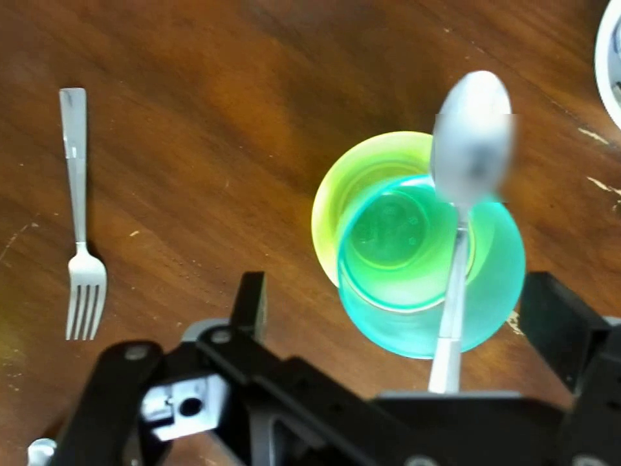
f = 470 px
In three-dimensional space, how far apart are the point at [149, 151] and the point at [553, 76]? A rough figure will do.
30 cm
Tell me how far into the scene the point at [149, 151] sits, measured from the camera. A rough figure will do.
35 cm
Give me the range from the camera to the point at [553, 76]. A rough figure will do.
34 cm
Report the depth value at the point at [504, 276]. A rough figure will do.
23 cm
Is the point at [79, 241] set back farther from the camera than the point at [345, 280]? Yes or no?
Yes
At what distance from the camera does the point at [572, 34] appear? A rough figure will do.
34 cm
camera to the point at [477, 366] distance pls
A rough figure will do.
37 cm
